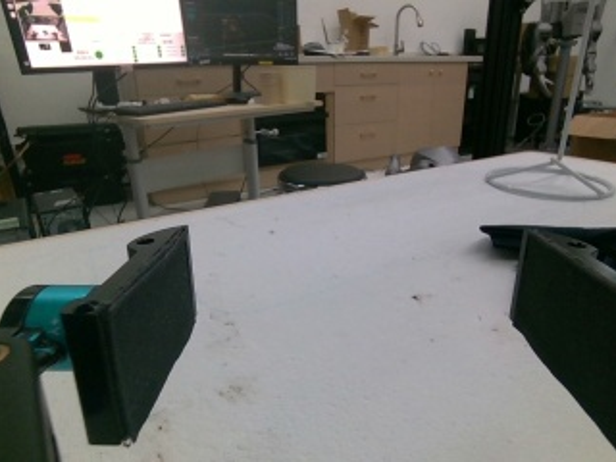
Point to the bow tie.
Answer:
[599,239]

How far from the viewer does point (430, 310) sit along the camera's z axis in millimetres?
263

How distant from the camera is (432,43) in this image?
10.175 feet

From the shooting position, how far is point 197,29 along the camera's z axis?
4.900 feet

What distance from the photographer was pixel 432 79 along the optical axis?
2.751 metres

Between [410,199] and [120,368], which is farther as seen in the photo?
[410,199]

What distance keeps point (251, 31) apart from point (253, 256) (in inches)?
56.87

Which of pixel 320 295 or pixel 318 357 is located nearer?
pixel 318 357

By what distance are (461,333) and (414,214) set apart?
259 millimetres

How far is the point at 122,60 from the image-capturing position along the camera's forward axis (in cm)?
146.1

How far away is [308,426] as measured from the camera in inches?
6.76

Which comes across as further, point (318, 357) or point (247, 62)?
point (247, 62)

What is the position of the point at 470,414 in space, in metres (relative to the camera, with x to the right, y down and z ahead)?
(0.070, 0.079, 0.177)

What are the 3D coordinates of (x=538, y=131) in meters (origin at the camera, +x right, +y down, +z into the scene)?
(1.507, -0.649, 2.707)

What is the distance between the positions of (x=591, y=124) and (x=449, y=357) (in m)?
1.893

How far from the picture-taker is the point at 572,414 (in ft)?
0.576

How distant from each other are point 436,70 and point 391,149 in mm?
601

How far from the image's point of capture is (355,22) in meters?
2.669
